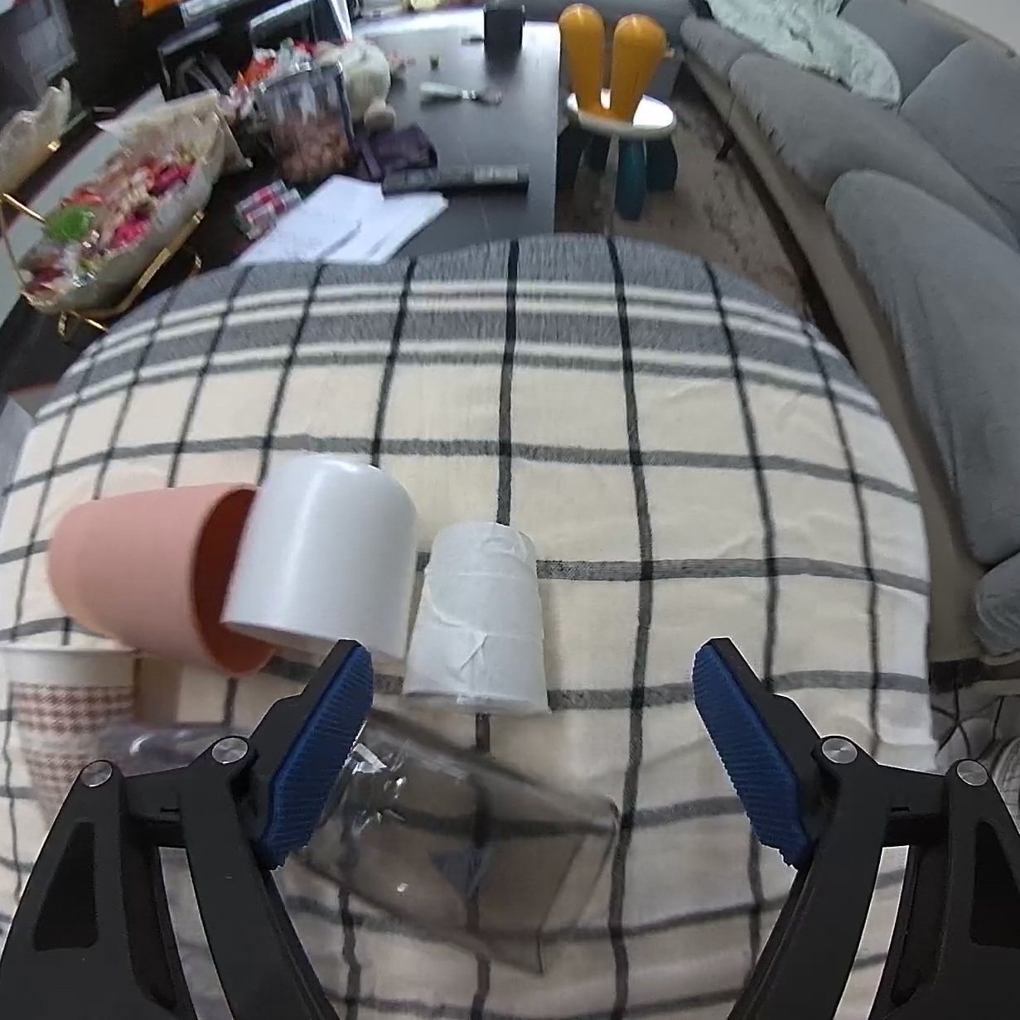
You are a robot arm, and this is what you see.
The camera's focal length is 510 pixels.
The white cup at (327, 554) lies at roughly 0.152 m from the camera.
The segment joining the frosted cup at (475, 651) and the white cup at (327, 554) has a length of 0.056 m.
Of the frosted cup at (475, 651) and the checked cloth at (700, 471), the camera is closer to the frosted cup.
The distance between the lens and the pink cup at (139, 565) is 0.141 m.
